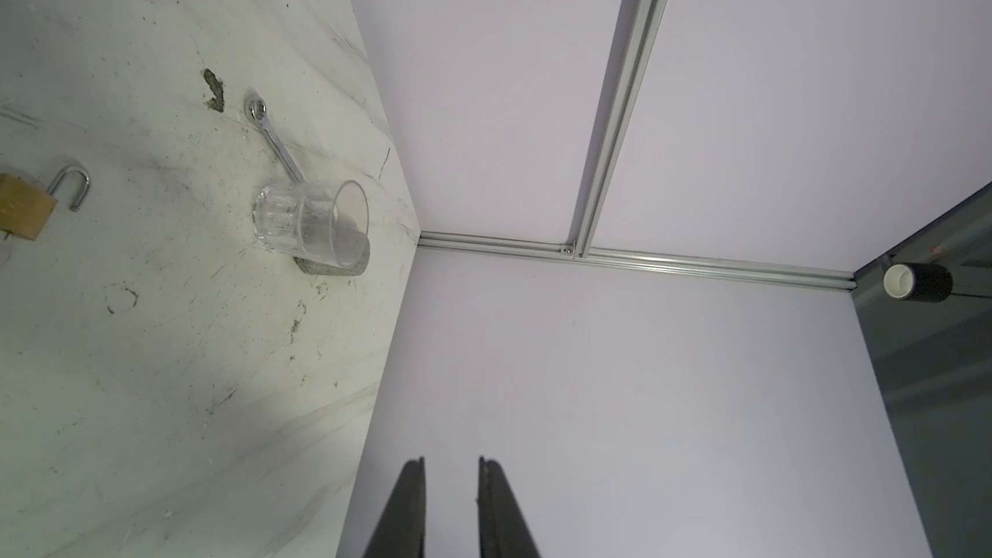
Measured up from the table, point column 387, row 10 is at 4 cm.
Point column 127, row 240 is 0 cm above the table.
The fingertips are 26 cm off the table.
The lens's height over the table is 27 cm.
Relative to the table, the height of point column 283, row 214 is 4 cm.
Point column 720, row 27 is 47 cm above the table.
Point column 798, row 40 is 56 cm above the table.
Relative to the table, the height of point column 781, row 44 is 55 cm.
